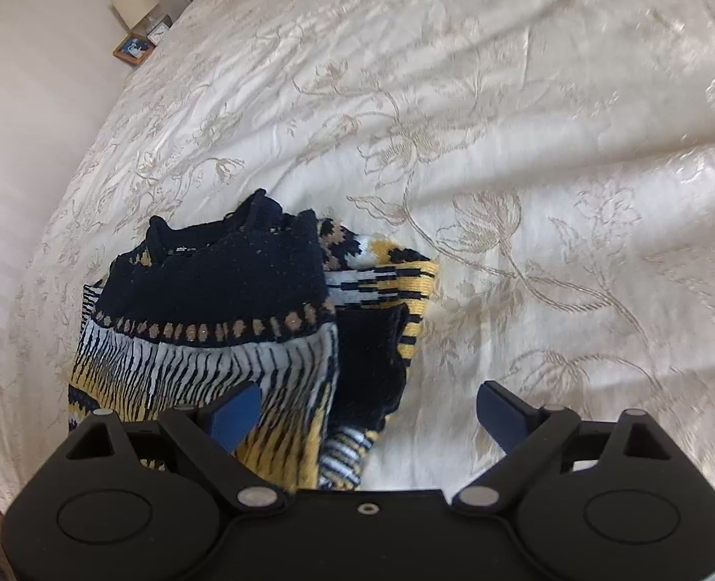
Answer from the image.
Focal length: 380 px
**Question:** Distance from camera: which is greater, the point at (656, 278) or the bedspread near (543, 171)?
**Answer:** bedspread near (543, 171)

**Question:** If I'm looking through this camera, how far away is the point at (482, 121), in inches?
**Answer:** 9.0

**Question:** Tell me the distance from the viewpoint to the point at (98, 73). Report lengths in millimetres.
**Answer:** 1306

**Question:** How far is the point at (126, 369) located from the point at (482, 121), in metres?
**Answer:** 0.361

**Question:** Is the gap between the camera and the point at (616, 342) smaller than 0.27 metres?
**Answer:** Yes

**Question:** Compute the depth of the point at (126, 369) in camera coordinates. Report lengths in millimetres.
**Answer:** 297

